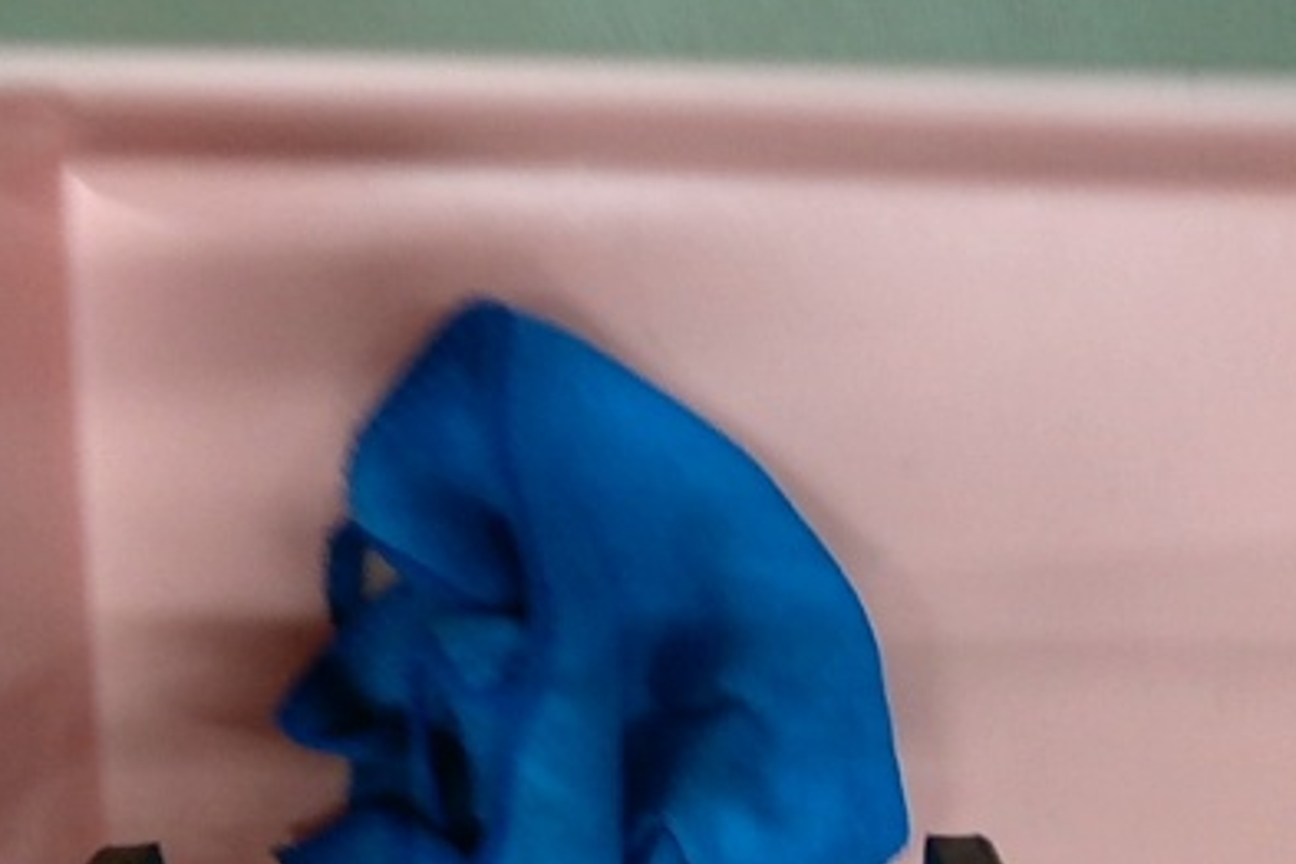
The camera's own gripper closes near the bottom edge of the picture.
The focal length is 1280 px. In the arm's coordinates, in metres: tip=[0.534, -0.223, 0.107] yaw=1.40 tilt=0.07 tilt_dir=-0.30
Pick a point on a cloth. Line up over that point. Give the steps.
Cloth: pixel (598, 690)
Where the gripper would land: (569, 662)
Offset right in the image ≈ 0.005 m
Offset up in the image ≈ -0.006 m
Image right, in the arm's axes = (cos(yaw), sin(yaw)) = (cos(1.40), sin(1.40)) = (0.170, 0.985)
Image up, in the arm's axes = (-sin(yaw), cos(yaw)) = (-0.985, 0.170)
Move = offset right × image right + offset up × image up = 0.005 × (0.170, 0.985) + (-0.006) × (-0.985, 0.170) = (0.007, 0.004) m
Target = tip + move = (0.534, -0.223) + (0.007, 0.004) = (0.541, -0.219) m
Distance to move = √(0.007² + 0.004²) = 0.008 m
Lined up before the move (within 0.02 m)? 0.008 < 0.02, so yes
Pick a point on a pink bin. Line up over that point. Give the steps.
Pink bin: pixel (1221, 423)
Where the gripper would land: (569, 662)
Offset right in the image ≈ 0.136 m
Offset up in the image ≈ 0.033 m
Image right, in the arm's axes = (cos(yaw), sin(yaw)) = (cos(1.40), sin(1.40)) = (0.170, 0.985)
Image up, in the arm's axes = (-sin(yaw), cos(yaw)) = (-0.985, 0.170)
Move = offset right × image right + offset up × image up = 0.136 × (0.170, 0.985) + 0.033 × (-0.985, 0.170) = (-0.009, 0.140) m
Target = tip + move = (0.534, -0.223) + (-0.009, 0.140) = (0.525, -0.083) m
Distance to move = √((-0.009)² + 0.140²) = 0.140 m
Lined up before the move (within 0.02 m)? 0.140 ≥ 0.02, so no
